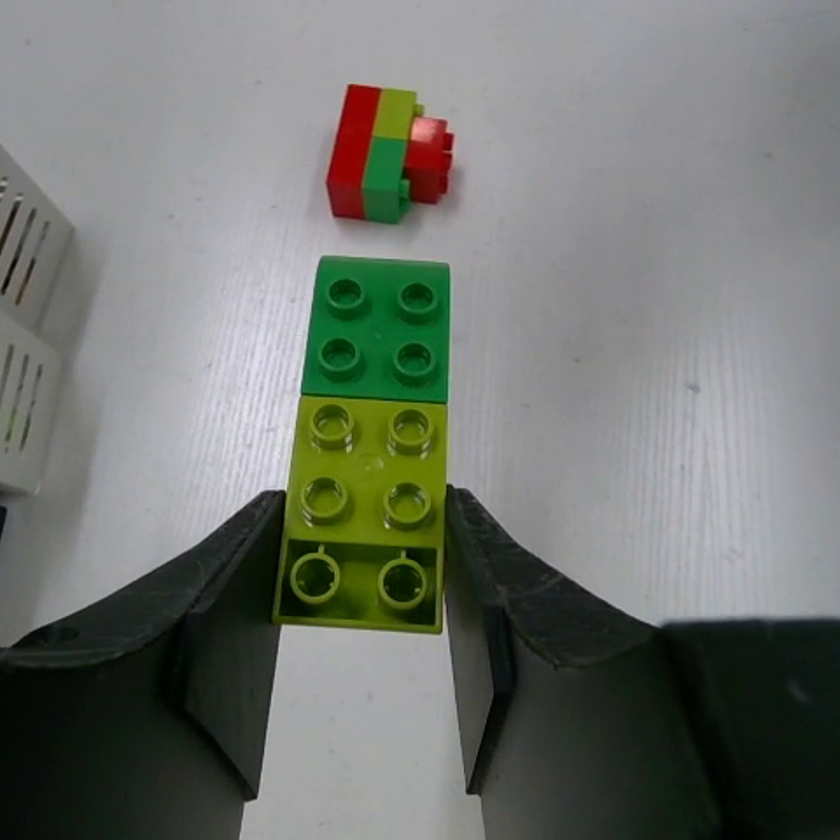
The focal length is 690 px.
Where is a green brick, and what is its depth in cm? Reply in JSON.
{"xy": [377, 345], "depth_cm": 14.9}
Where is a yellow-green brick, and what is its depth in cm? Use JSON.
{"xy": [396, 112], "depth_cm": 36.4}
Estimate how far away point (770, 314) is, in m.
0.359
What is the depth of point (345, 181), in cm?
35.6
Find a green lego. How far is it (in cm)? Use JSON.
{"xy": [385, 188], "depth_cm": 35.3}
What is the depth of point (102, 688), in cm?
5.4
